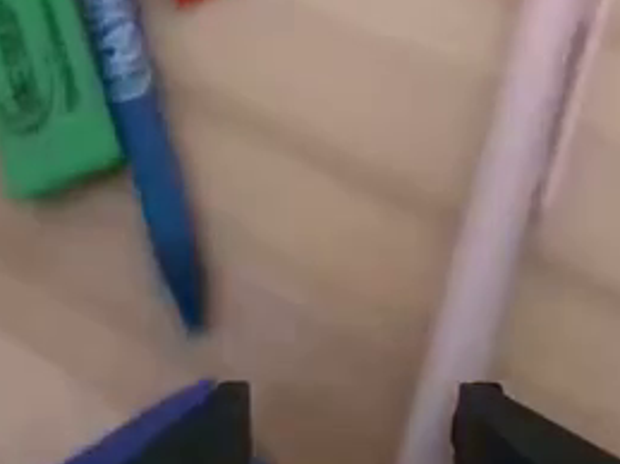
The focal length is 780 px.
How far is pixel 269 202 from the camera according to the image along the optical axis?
128 mm

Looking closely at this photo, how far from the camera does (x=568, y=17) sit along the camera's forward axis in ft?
0.420

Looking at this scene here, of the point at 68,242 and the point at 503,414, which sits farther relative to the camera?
the point at 68,242

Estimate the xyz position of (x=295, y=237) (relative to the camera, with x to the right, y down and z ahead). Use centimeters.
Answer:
(-0.2, 0.1, 12.6)

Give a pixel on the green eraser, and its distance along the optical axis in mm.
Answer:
[39, 60], 131 mm

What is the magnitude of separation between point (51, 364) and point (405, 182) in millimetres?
65

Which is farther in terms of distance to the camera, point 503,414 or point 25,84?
point 25,84

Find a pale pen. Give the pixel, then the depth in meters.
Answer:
(501, 226), 0.123 meters

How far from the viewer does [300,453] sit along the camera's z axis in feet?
0.393

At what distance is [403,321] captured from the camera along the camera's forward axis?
0.122 meters

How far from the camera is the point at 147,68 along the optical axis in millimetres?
131

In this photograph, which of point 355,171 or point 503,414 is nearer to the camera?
point 503,414

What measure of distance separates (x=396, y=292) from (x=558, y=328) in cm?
2.5

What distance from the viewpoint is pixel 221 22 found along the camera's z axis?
0.135 metres

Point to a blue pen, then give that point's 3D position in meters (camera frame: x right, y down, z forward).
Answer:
[128, 72], at (-0.030, -0.026, 0.129)

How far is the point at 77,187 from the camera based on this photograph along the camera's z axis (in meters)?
0.132

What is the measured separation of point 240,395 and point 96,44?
6.8cm

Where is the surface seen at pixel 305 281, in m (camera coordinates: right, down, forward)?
(-0.001, 0.008, 0.125)

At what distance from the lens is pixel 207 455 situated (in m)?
0.079

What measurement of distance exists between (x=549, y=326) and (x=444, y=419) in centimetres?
2.2
